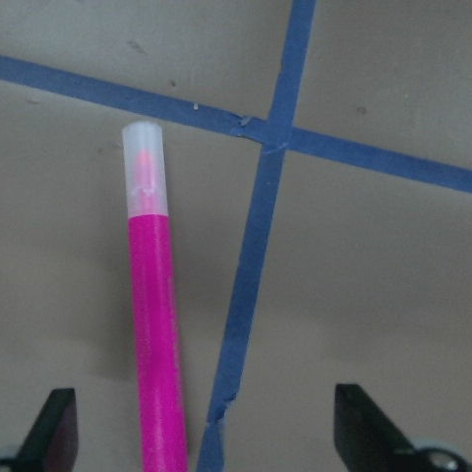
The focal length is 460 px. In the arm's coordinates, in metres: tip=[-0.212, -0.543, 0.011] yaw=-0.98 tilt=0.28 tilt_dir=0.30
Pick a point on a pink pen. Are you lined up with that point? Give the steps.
Pink pen: at (161, 412)
Spot straight below the gripper: (198, 394)
Offset right in the picture ≈ -0.014 m
Offset up in the picture ≈ -0.005 m
Picture right, in the arm's axes = (cos(yaw), sin(yaw)) = (cos(-0.98), sin(-0.98)) = (0.557, -0.830)
Picture up, in the arm's axes = (-sin(yaw), cos(yaw)) = (0.830, 0.557)
Move = offset right × picture right + offset up × picture up = -0.014 × (0.557, -0.830) + (-0.005) × (0.830, 0.557) = (-0.012, 0.009) m
Goal = tip + move = (-0.212, -0.543) + (-0.012, 0.009) = (-0.224, -0.534) m
Distance to move = √((-0.012)² + 0.009²) = 0.015 m
Lined up (within 0.02 m)? 0.015 < 0.02, so yes
